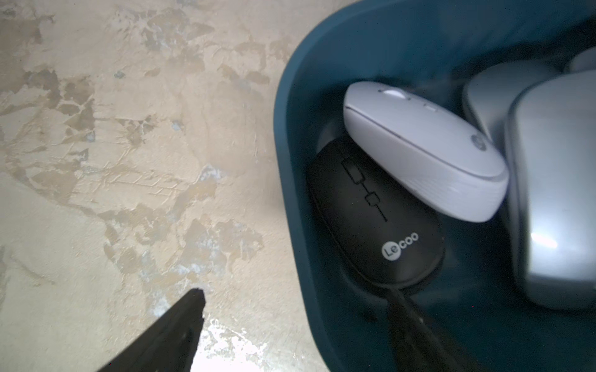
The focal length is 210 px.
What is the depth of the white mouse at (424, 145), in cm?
10.3
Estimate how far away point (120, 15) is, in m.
0.185
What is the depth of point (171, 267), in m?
0.160
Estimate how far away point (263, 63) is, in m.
0.167
